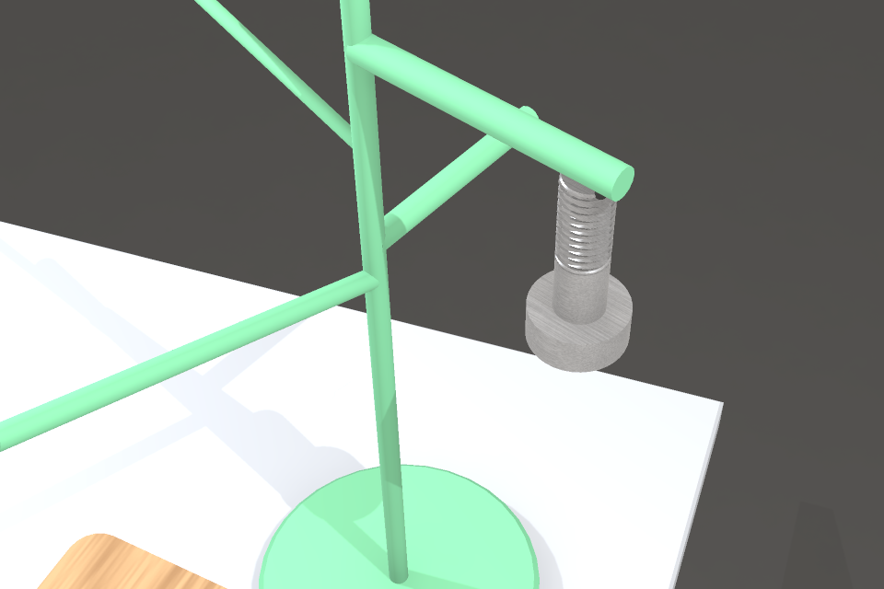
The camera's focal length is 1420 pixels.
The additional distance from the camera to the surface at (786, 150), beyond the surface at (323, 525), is 4.3 feet.
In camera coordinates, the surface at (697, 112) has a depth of 7.1 feet.
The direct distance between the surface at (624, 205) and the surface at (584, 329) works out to 5.1 feet.
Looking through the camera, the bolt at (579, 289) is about 1.6 feet away.
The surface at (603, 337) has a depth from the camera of 1.6 feet.
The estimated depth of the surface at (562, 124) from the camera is 7.1 feet.
